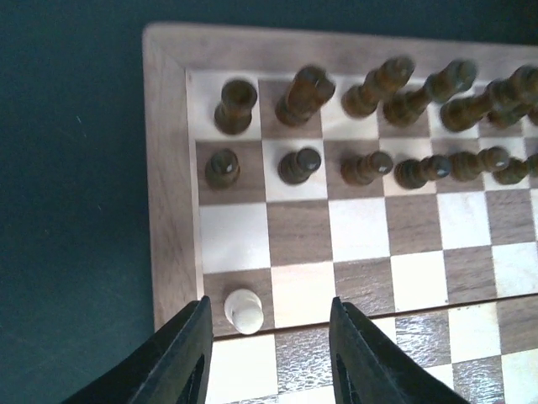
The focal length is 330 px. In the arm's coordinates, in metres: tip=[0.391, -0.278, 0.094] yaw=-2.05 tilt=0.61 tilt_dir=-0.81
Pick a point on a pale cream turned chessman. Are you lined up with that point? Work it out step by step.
Pale cream turned chessman: pixel (244, 311)
Where the gripper would land if lowered vertically: (252, 298)
Gap right in the image ≈ -0.004 m
Gap up in the image ≈ -0.004 m
Image right, in the arm's axes = (cos(yaw), sin(yaw)) = (cos(-2.05), sin(-2.05)) = (-0.461, -0.887)
Image up, in the arm's axes = (-sin(yaw), cos(yaw)) = (0.887, -0.461)
Move = gap right × image right + gap up × image up = -0.004 × (-0.461, -0.887) + (-0.004) × (0.887, -0.461) = (-0.002, 0.005) m
Target = tip + move = (0.391, -0.278) + (-0.002, 0.005) = (0.389, -0.273) m
Length of the move = √((-0.002)² + 0.005²) = 0.005 m
Lined up (within 0.02 m)? 0.005 < 0.02, so yes
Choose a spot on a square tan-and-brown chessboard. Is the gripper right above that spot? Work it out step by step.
Square tan-and-brown chessboard: pixel (435, 260)
Where the gripper would land if lowered vertically: (252, 298)
Gap right in the image ≈ 0.098 m
Gap up in the image ≈ 0.014 m
Image right, in the arm's axes = (cos(yaw), sin(yaw)) = (cos(-2.05), sin(-2.05)) = (-0.461, -0.887)
Image up, in the arm's axes = (-sin(yaw), cos(yaw)) = (0.887, -0.461)
Move = gap right × image right + gap up × image up = 0.098 × (-0.461, -0.887) + 0.014 × (0.887, -0.461) = (-0.033, -0.093) m
Target = tip + move = (0.391, -0.278) + (-0.033, -0.093) = (0.358, -0.371) m
Length of the move = √((-0.033)² + (-0.093)²) = 0.099 m
Lined up (within 0.02 m)? 0.099 ≥ 0.02, so no
